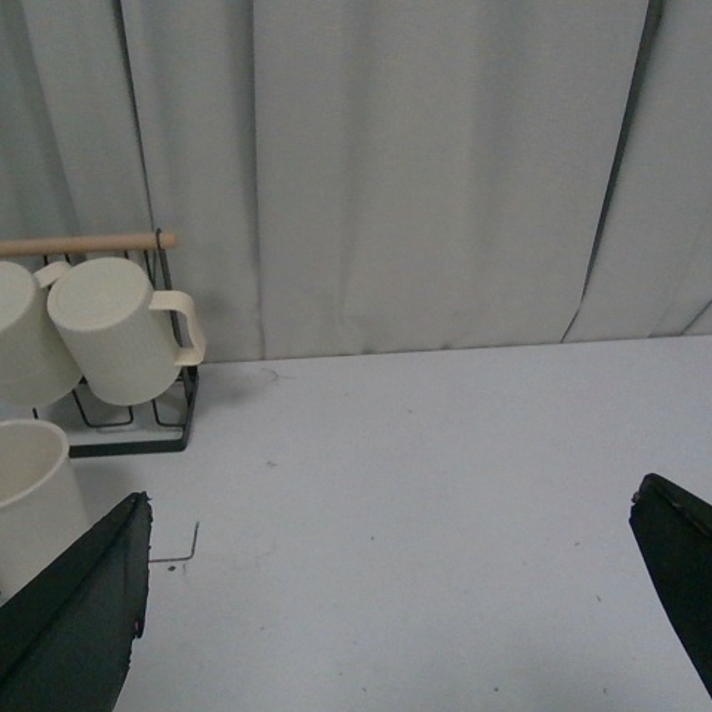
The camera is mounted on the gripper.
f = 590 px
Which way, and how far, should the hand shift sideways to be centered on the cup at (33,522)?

left 19 centimetres

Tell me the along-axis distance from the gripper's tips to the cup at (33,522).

approx. 19 centimetres

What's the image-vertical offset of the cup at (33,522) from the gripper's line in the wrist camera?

down 20 centimetres

